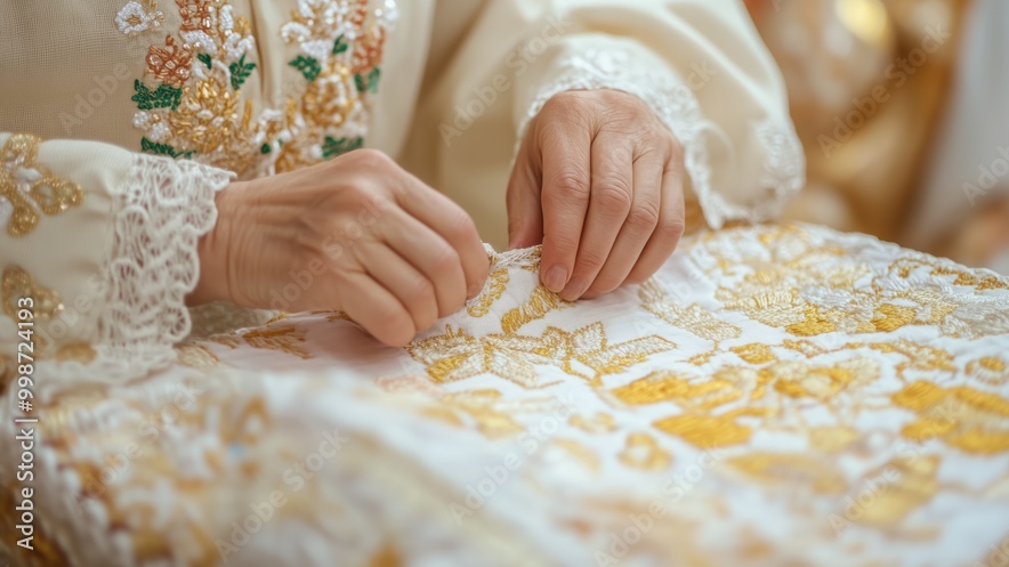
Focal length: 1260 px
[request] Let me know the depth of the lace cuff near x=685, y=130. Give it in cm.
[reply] 48.2 cm.
